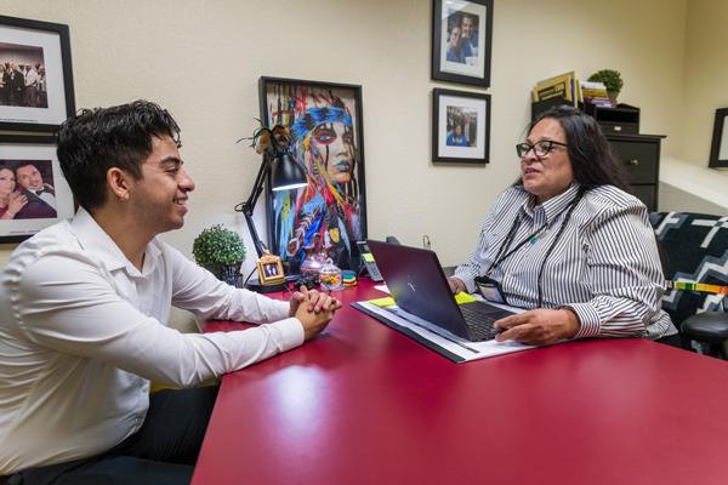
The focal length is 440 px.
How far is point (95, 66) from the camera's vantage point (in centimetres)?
154

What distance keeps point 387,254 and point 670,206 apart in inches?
92.6

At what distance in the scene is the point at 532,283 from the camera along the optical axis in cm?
135

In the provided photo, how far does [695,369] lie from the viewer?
855 mm

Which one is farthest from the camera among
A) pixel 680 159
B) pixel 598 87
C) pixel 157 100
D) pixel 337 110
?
pixel 680 159

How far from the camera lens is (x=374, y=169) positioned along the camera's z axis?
2059 millimetres

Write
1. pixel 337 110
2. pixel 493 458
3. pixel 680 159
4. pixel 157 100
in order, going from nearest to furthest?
1. pixel 493 458
2. pixel 157 100
3. pixel 337 110
4. pixel 680 159

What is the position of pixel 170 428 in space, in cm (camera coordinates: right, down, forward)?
(-50, 48, 112)

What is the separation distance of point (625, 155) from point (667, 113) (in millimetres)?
1062

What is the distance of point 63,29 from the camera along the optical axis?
4.83 feet

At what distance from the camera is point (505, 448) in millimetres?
597

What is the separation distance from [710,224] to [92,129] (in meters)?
1.87

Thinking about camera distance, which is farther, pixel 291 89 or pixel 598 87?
pixel 598 87

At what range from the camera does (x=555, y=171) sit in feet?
4.65

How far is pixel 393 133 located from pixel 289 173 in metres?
0.70

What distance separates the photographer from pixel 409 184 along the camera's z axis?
215cm

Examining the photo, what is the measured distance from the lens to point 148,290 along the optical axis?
3.57 ft

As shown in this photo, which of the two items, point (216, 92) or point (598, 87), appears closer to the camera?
point (216, 92)

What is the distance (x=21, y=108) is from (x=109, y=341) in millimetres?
1120

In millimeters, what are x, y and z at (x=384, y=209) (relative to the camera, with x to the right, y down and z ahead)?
(96, -161, 2102)

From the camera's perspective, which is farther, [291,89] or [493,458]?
[291,89]

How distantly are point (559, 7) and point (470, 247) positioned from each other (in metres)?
1.47

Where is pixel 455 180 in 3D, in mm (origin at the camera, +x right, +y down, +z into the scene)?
(479, -327, 2281)
